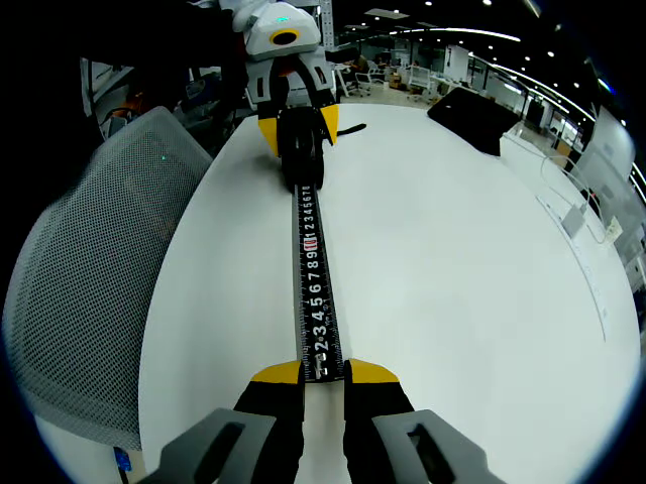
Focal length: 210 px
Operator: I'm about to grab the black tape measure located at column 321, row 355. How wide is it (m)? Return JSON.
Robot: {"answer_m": 0.023}
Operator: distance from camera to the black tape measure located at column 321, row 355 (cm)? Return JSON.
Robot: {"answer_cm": 11.6}
